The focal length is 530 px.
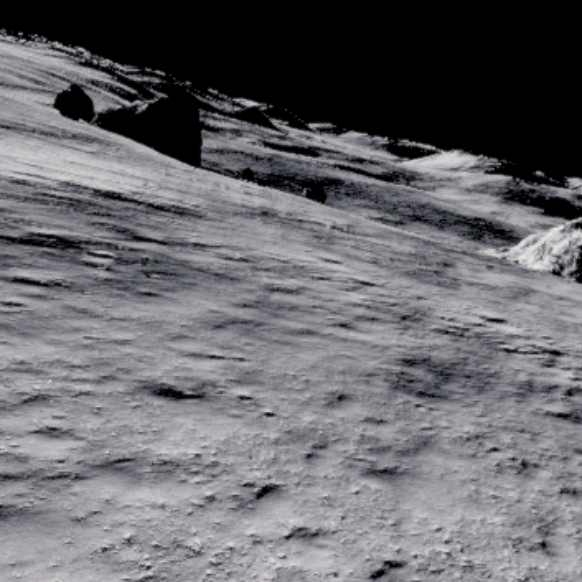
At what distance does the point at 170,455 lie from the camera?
8135mm

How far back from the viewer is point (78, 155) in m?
35.7

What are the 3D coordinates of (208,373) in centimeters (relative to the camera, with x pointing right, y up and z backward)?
(-167, -178, -1123)

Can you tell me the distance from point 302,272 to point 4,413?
46.1ft

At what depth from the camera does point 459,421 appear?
450 inches

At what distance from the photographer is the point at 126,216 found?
2332 cm

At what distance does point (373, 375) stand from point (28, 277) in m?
8.91

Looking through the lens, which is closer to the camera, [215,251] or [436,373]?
[436,373]

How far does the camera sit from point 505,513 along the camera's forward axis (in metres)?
8.17

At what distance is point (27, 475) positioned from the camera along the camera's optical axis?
7142mm

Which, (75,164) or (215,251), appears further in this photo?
(75,164)

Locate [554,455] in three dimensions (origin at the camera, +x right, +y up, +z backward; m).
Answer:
(5.87, -3.64, -10.67)

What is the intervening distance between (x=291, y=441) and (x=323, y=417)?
1299mm

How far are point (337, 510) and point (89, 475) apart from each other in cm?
350

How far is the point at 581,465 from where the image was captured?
34.3 feet

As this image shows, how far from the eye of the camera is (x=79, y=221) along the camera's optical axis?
20775 millimetres

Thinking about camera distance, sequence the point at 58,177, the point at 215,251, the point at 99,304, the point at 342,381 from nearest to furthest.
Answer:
the point at 342,381 < the point at 99,304 < the point at 215,251 < the point at 58,177

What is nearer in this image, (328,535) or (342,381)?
(328,535)

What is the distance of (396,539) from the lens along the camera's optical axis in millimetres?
7056

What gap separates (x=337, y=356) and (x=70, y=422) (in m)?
6.96

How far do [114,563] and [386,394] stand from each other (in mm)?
7497

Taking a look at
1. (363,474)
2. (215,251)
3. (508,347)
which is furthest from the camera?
(215,251)

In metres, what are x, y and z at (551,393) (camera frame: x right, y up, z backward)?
(7.73, -3.00, -14.52)
